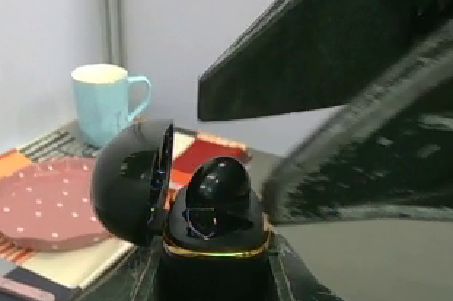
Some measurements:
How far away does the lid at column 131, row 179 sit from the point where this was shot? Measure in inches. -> Around 4.7 inches.
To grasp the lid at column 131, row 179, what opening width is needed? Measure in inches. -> Just about 0.6 inches.
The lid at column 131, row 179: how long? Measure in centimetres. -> 2.7 centimetres.
